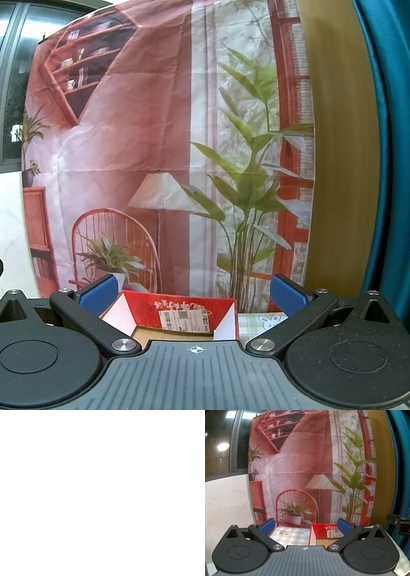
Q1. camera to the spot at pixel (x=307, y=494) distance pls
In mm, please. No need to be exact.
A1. 821 mm

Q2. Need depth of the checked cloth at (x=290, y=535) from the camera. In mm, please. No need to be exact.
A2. 686 mm

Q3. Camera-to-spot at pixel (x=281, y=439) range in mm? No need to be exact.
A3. 743 mm

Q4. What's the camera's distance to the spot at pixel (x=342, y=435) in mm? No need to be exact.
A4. 627 mm

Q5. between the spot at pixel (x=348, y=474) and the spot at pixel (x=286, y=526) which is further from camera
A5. the spot at pixel (x=286, y=526)

